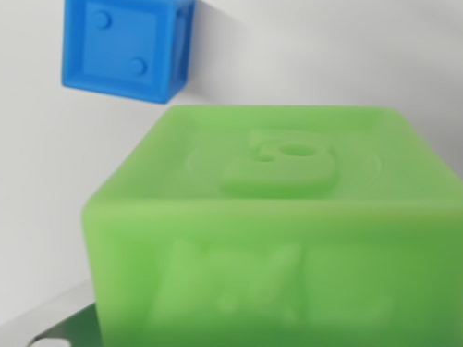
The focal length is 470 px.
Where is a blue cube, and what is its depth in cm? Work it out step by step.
Position in the image: (127, 32)
Edge pixels: (64, 33), (189, 47)
Span in the image = sqrt((189 - 64)^2 + (47 - 33)^2) = 126 px
Real span: about 6.5 cm
Depth = focal length * real span / span in the image = 470 * 6.5 / 126 = 24.2 cm
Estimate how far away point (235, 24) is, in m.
0.28
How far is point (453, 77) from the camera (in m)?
0.29
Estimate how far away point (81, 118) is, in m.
0.30
